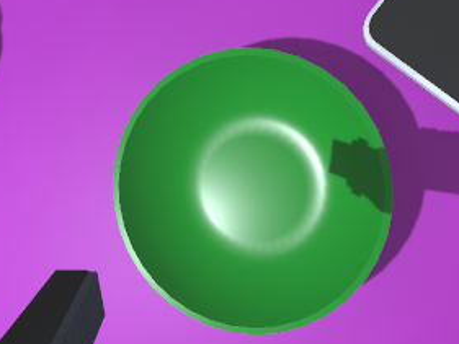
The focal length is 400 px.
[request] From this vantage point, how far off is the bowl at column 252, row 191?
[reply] ~19.4 centimetres
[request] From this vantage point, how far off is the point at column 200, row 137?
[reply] ~19.9 centimetres
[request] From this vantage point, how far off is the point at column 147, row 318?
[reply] ~22.1 centimetres
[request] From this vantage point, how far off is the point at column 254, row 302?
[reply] ~18.5 centimetres
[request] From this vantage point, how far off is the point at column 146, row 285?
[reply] ~22.0 centimetres
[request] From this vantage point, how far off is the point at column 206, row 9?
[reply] ~19.9 centimetres
